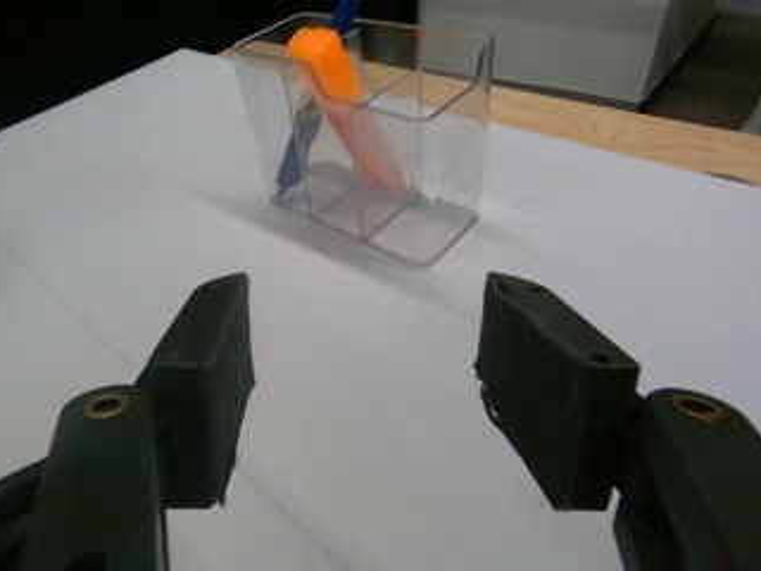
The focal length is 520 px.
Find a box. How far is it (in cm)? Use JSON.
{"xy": [400, 203], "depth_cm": 25.8}
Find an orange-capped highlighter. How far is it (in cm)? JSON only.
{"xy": [315, 51], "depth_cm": 24.2}
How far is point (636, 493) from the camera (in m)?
0.07
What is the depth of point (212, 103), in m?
0.48
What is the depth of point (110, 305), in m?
0.29
